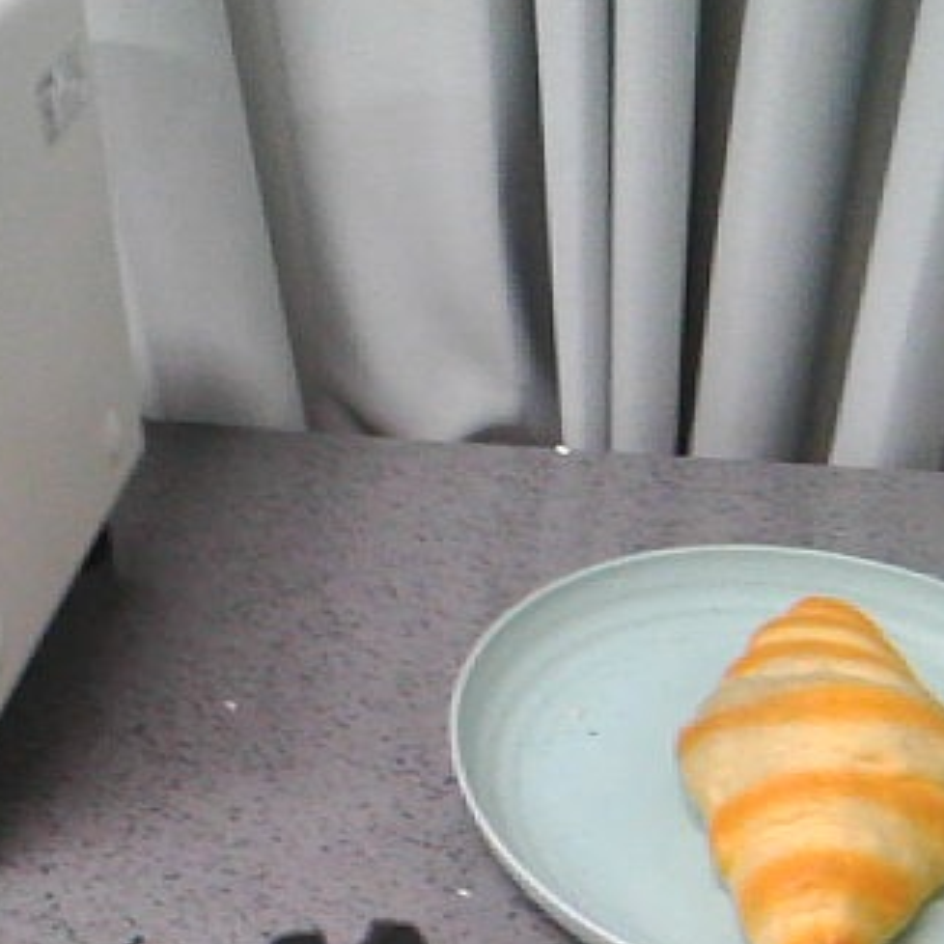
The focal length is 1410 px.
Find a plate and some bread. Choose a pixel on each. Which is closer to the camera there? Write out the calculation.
Plate: pixel (577, 687), depth ≈ 46.4 cm
Bread: pixel (844, 789), depth ≈ 36.6 cm
Depths: 36.6 < 46.4
Answer: bread
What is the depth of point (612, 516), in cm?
55.8
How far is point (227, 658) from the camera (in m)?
0.49
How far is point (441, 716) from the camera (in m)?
0.46
